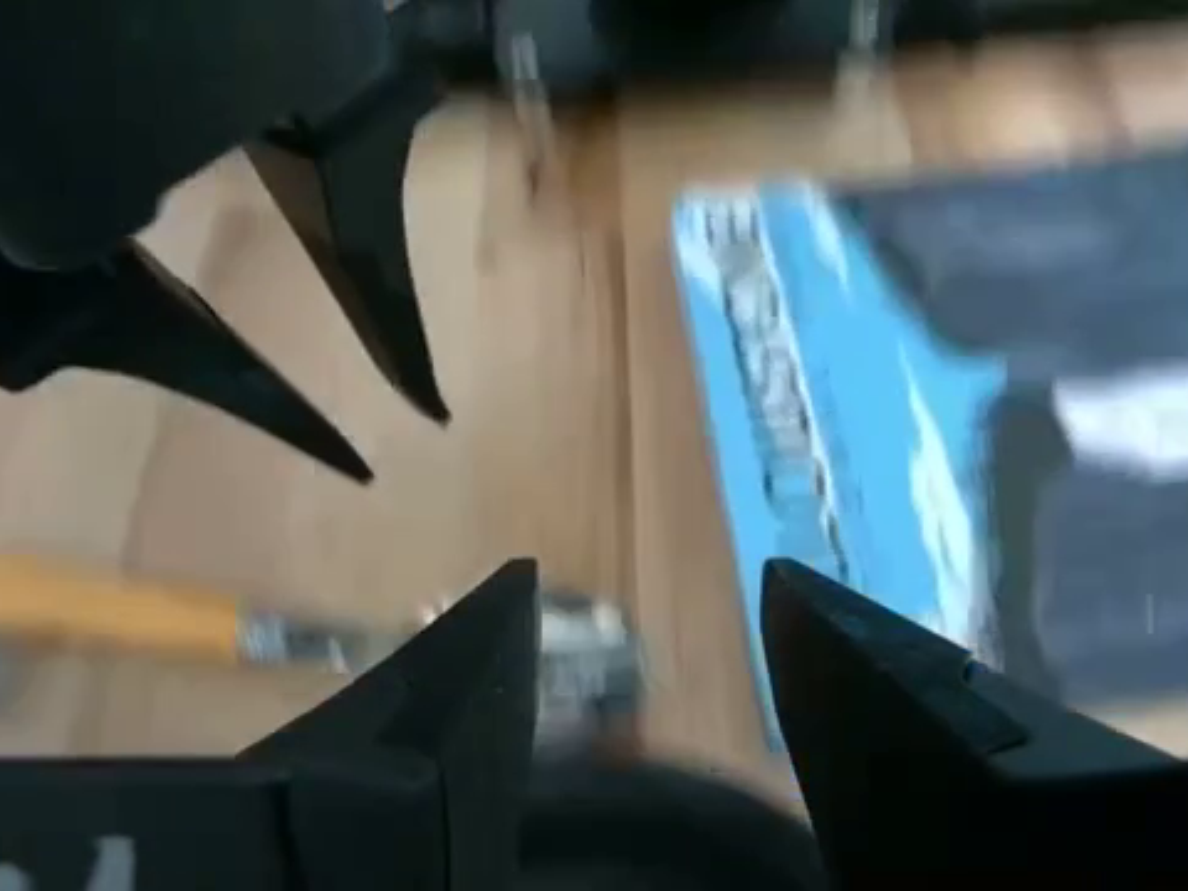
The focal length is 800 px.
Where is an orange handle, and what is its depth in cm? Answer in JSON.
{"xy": [1, 592], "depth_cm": 21.1}
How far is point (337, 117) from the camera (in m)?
0.129
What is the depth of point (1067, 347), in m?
0.203
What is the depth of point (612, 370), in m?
0.224
